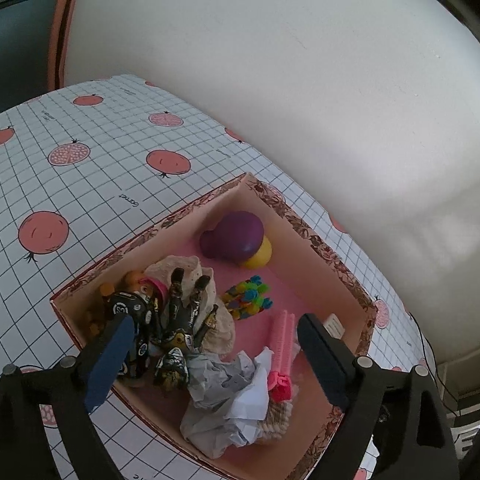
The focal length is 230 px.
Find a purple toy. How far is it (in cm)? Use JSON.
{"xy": [238, 234], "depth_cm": 22.5}
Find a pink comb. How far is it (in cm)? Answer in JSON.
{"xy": [281, 339], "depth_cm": 21.3}
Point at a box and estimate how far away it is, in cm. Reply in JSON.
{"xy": [302, 260], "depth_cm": 24.8}
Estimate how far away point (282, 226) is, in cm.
24.3
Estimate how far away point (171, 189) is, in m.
0.30
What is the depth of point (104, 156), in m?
0.29
